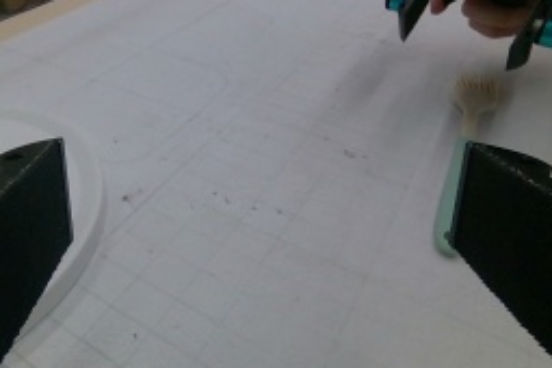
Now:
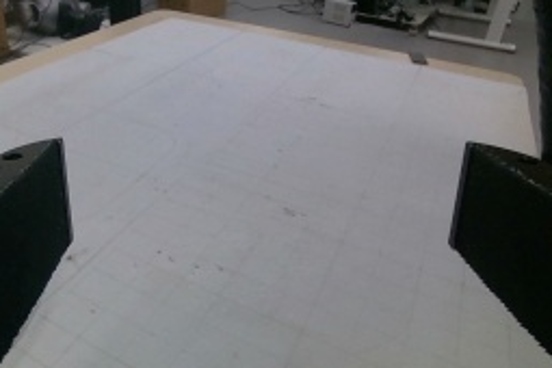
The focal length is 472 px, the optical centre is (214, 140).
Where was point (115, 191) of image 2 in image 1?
[168, 131]
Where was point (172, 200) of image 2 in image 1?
[226, 141]
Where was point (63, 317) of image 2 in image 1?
[122, 256]
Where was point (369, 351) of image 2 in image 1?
[437, 300]
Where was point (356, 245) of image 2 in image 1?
[421, 190]
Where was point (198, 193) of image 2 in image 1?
[252, 134]
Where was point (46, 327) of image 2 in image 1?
[106, 266]
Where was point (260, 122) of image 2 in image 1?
[316, 60]
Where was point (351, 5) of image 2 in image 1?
out of view
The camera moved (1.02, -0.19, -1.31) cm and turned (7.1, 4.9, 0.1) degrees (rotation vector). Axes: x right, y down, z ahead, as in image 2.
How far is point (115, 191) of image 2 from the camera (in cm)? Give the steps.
Match in image 1: (168, 131)
Lens distortion: small
Corrected for the turn = (168, 131) rotated by (-7.1, -4.9, -0.1) degrees = (126, 190)
Disparity in x = 126 - 115 = 11 px
Pixels from centre = 126 - 214 = -88 px
Depth = (focal length × move right - pixels from centre × move ahead) / disparity = (472 × 1.02 - (-88) × (-1.31)) / 11 = (481.44 - 115.28) / 11 = 366.16 / 11 = 33.3 cm
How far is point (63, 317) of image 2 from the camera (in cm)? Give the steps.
Match in image 1: (122, 256)
Lens distortion: small
Corrected for the turn = (122, 256) rotated by (-7.1, -4.9, -0.1) degrees = (75, 324)
Disparity in x = 75 - 63 = 12 px
Pixels from centre = 75 - 214 = -139 px
Depth = (focal length × move right - pixels from centre × move ahead) / disparity = (472 × 1.02 - (-139) × (-1.31)) / 12 = (481.44 - 182.09) / 12 = 299.35 / 12 = 24.9 cm
